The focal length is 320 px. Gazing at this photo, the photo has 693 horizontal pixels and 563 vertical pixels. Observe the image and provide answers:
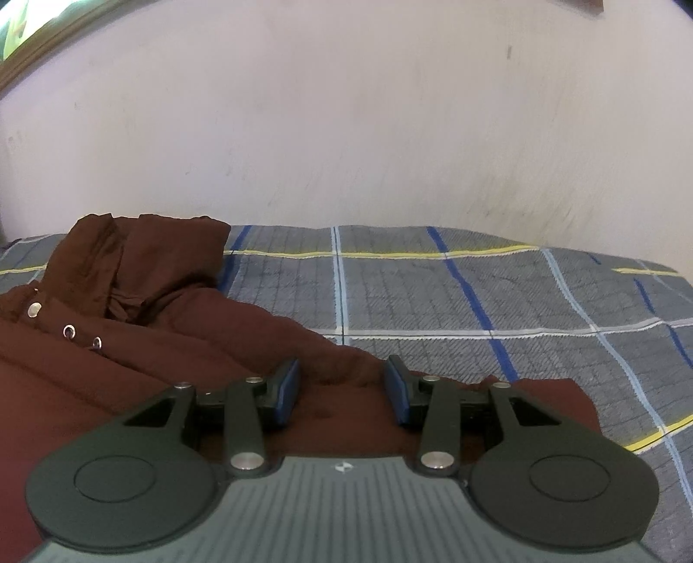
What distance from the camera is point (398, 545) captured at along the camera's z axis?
3.8 centimetres

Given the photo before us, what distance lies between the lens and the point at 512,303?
241 millimetres

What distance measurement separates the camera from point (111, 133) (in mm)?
311

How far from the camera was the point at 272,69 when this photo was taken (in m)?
0.29

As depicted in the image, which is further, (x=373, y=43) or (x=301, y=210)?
(x=301, y=210)

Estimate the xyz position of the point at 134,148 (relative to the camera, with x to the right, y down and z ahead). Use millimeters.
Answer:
(-286, -200, 330)

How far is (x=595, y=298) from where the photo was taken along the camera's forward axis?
0.778 ft

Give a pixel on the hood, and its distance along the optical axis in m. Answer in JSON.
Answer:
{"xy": [143, 259], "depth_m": 0.197}

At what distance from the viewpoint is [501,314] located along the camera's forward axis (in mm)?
230

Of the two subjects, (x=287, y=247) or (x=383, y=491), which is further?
(x=287, y=247)

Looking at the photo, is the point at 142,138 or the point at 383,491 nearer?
the point at 383,491

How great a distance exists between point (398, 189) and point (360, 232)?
0.244 ft

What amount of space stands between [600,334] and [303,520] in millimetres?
263

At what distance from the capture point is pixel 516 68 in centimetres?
26.2

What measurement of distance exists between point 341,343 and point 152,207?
355 mm

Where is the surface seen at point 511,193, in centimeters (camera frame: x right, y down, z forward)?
(20.2, -13.1, 35.4)

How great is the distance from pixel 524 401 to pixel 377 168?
32.7 cm

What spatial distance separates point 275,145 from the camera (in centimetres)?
34.1

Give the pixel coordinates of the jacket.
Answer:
(346, 372)
